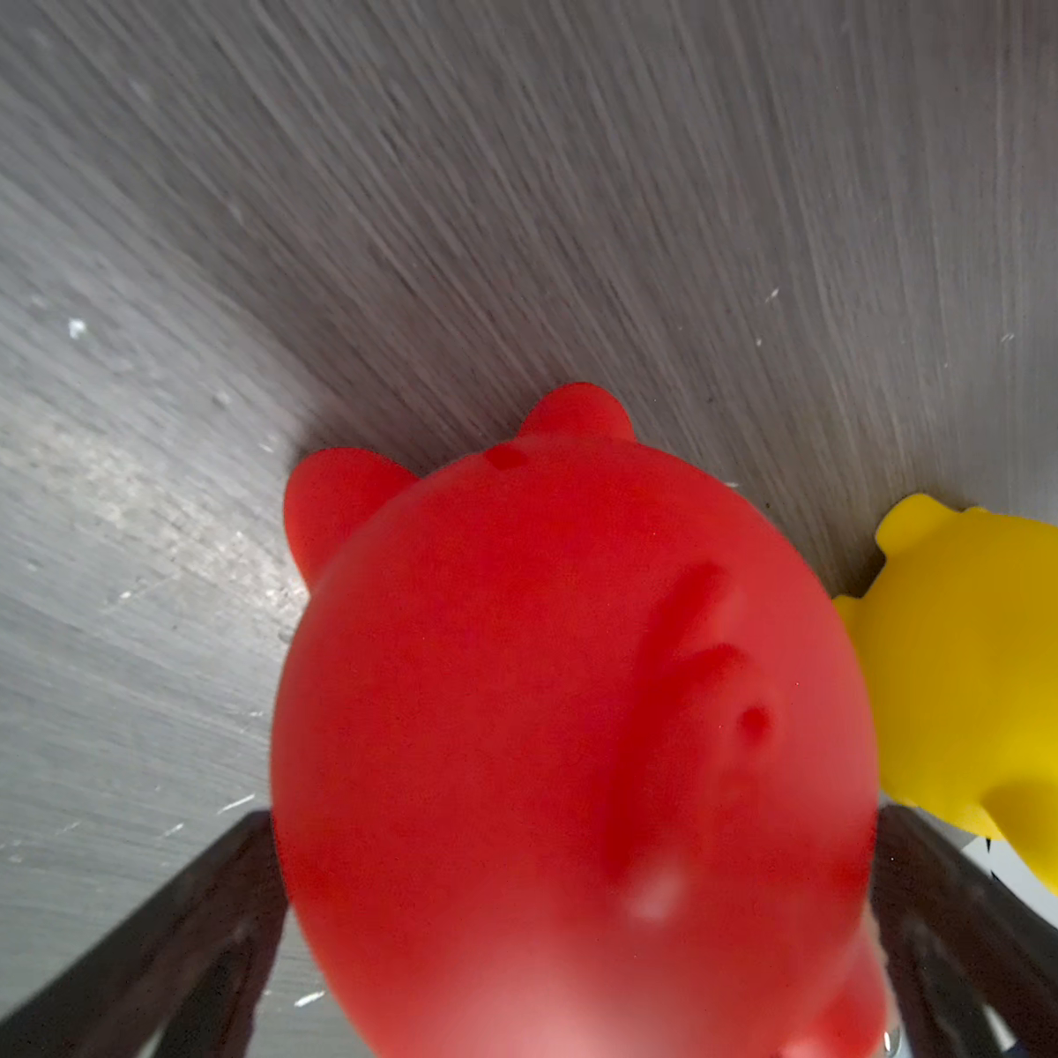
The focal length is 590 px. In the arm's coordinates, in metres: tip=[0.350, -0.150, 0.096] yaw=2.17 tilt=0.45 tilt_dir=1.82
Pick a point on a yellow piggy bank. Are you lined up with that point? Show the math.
Yellow piggy bank: pixel (1022, 637)
Spot straight below the gripper: (436, 538)
Error right in the picture ≈ 0.167 m
Error up in the picture ≈ -0.046 m
Picture right, in the arm's axes = (cos(yaw), sin(yaw)) = (cos(2.17), sin(2.17)) = (-0.564, 0.826)
Picture up, in the arm's axes = (-sin(yaw), cos(yaw)) = (-0.826, -0.564)
Move = error right × picture right + error up × picture up = 0.167 × (-0.564, 0.826) + (-0.046) × (-0.826, -0.564) = (-0.056, 0.164) m
Goal = tip + move = (0.350, -0.150) + (-0.056, 0.164) = (0.294, 0.014) m
Length of the move = √((-0.056)² + 0.164²) = 0.173 m
Lined up (within 0.02 m)? 0.173 ≥ 0.02, so no
